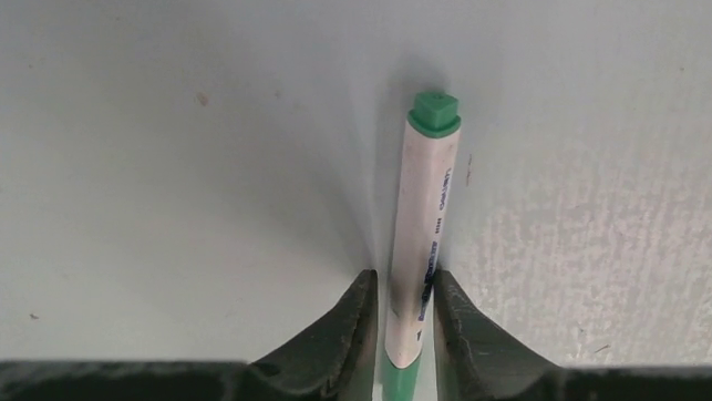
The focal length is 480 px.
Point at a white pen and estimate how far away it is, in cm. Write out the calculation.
Position in the image: (423, 220)
Opposite edges: (392, 249), (437, 256)
Size in the image = √((437 − 392)² + (256 − 249)²) = 46 px
Physical size ≈ 1.3 cm
Distance from the camera = focal length × physical size / size in the image = 480 × 1.3 / 46 = 13.6 cm
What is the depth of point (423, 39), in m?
0.107
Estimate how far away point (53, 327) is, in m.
0.171
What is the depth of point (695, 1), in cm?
10.0
